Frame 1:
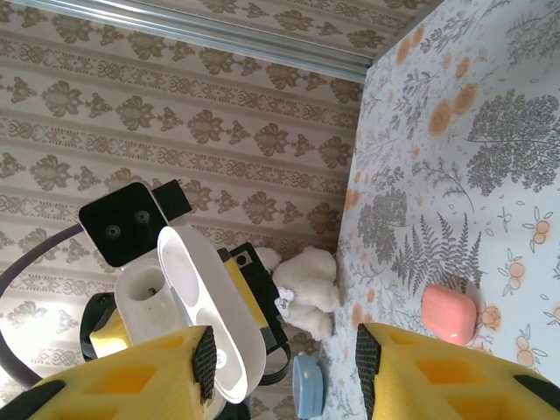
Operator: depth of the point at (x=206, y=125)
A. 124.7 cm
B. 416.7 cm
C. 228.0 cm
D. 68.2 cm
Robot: D. 68.2 cm
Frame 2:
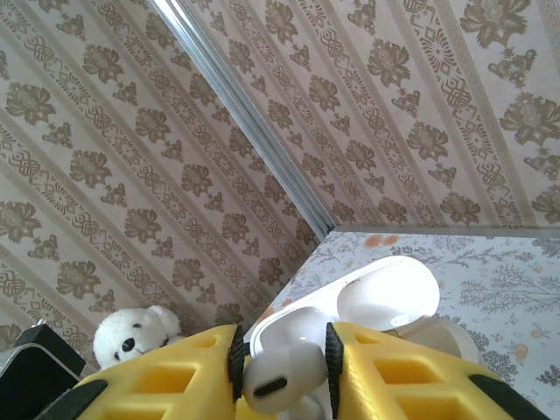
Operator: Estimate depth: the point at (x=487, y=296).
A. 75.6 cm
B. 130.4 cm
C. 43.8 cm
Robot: C. 43.8 cm
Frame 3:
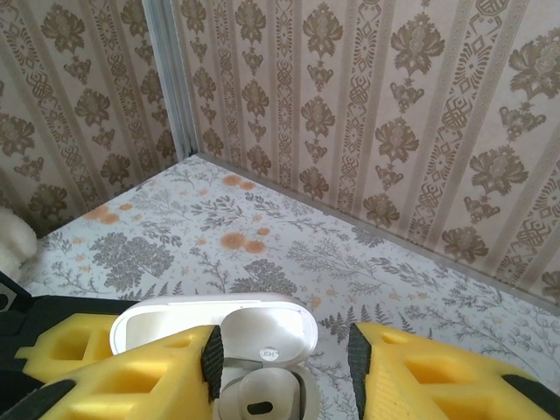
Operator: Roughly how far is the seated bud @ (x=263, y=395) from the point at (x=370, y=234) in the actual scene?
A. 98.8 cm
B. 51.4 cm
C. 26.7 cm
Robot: B. 51.4 cm
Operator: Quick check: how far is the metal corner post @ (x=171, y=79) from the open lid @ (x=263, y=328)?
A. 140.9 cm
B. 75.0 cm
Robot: B. 75.0 cm
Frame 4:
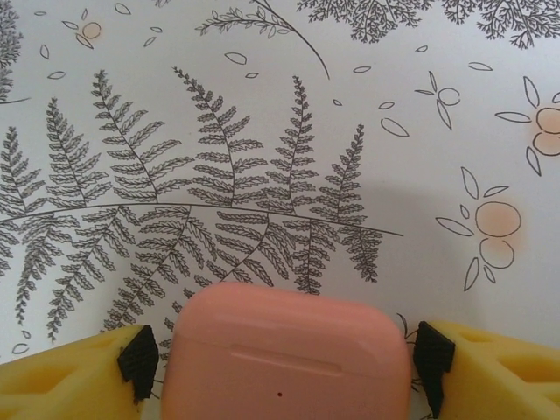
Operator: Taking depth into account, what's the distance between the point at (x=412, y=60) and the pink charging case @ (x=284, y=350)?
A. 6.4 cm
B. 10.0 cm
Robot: B. 10.0 cm
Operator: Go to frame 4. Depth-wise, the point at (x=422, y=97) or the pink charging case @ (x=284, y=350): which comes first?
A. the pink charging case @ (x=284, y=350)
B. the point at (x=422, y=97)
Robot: A. the pink charging case @ (x=284, y=350)
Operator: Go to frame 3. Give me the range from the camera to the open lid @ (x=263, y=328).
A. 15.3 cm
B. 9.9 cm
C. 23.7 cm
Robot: B. 9.9 cm
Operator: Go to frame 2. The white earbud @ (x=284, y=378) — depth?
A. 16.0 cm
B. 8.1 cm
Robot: B. 8.1 cm
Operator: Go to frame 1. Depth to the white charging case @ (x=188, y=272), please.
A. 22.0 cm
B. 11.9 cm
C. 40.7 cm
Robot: B. 11.9 cm
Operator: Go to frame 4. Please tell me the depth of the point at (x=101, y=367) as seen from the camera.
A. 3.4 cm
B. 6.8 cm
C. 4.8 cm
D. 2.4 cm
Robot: B. 6.8 cm
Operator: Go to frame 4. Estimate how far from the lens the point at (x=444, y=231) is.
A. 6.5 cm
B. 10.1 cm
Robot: B. 10.1 cm
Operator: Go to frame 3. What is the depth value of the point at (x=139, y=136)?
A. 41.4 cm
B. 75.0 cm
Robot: B. 75.0 cm
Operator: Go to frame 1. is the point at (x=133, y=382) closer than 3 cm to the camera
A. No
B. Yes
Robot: A. No
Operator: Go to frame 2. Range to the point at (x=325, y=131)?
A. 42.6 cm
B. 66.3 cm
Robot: B. 66.3 cm
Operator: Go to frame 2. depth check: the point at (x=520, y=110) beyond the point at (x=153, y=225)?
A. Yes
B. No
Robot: B. No
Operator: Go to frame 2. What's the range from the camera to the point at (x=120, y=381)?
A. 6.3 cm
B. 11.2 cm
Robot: A. 6.3 cm
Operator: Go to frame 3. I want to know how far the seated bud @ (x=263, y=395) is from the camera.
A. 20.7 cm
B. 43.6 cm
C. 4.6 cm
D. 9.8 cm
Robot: D. 9.8 cm
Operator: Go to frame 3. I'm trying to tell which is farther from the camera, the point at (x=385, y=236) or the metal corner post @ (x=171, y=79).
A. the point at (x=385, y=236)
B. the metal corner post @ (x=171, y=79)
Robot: B. the metal corner post @ (x=171, y=79)
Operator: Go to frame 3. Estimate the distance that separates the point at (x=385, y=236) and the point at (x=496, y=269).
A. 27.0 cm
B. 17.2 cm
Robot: B. 17.2 cm
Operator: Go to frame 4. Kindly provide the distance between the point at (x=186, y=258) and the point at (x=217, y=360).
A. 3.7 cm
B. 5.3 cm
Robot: A. 3.7 cm
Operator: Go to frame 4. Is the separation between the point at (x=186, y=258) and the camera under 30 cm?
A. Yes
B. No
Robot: A. Yes
